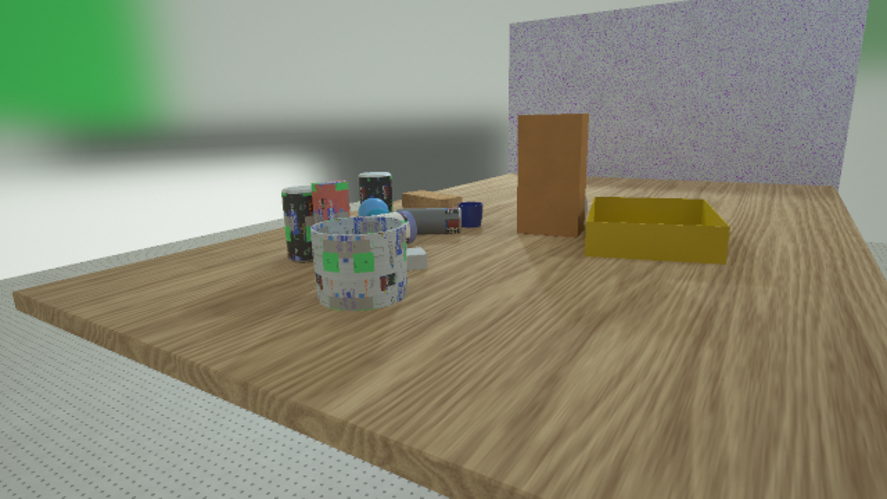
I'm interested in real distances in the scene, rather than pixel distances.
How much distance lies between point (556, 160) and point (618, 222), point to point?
around 22.6 centimetres
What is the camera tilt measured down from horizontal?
around 14 deg
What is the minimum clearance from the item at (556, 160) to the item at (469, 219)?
around 9.0 centimetres
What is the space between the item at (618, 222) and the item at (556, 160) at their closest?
around 1.4 centimetres
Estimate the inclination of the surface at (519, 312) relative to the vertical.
around 90 deg
